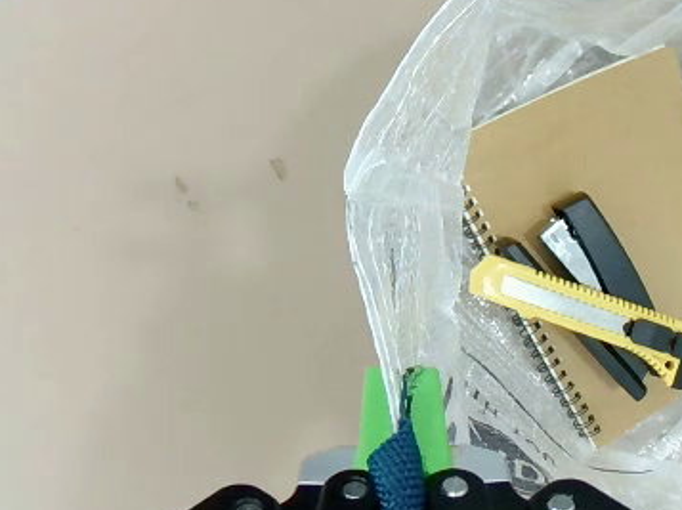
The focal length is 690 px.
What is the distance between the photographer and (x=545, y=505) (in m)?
0.099

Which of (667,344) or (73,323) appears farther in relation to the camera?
(73,323)

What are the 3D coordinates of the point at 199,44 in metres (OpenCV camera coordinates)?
(-0.086, -0.124, 0.395)

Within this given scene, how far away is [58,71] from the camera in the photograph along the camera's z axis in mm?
399

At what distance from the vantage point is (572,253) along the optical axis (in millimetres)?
268

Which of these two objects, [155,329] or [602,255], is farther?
[155,329]

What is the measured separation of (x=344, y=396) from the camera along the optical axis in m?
0.408

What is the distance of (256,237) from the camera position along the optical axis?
40.2cm

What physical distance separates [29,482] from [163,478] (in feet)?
0.328

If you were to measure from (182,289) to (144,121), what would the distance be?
0.337 ft

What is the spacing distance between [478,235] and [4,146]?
0.307m

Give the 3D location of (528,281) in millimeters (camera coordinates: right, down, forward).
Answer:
(71, 11, 256)

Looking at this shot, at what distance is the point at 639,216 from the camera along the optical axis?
0.924ft

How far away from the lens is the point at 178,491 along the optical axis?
0.419 metres

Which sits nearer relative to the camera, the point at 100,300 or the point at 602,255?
the point at 602,255

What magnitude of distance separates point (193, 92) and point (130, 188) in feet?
0.224

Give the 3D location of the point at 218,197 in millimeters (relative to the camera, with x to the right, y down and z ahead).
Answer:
(-72, -33, 402)

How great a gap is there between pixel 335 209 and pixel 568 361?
168mm

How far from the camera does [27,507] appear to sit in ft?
1.395

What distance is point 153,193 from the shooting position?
0.403 meters

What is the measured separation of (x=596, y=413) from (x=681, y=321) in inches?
2.36
